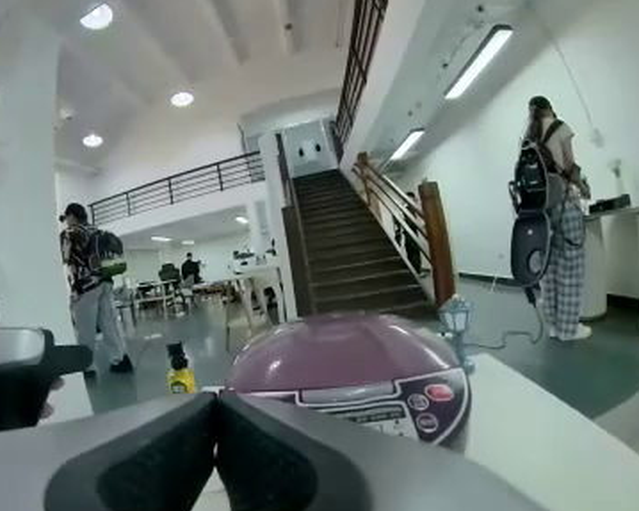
I'm trying to tell which is farther from the camera, pixel (431,310) or pixel (82,66). Pixel (82,66)
Please tell me the depth of pixel (424,154) as seen from the camera. Use metres. About 5.01 m
Which is nearer to the camera, would you say: pixel (86,136) or pixel (451,273)? Pixel (451,273)
